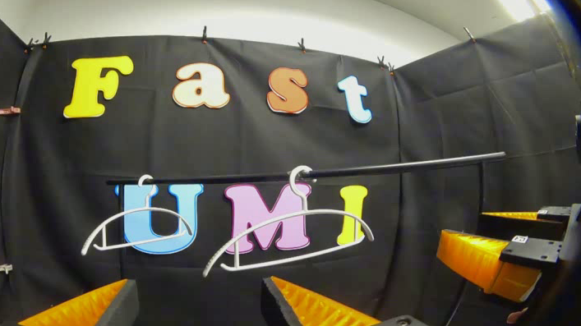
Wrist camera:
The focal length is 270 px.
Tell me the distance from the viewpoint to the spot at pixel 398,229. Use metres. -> 1.3 m, roughly.
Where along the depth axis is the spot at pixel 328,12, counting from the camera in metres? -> It's 1.9 m away.
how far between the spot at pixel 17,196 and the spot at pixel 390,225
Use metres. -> roughly 1.7 m
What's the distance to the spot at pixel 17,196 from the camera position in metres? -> 0.6 m.
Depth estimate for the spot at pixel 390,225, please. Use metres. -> It's 1.3 m away.
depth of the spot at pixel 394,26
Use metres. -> The depth is 2.2 m.
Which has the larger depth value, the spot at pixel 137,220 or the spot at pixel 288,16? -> That would be the spot at pixel 288,16.
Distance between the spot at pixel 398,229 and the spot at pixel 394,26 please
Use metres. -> About 2.2 m.
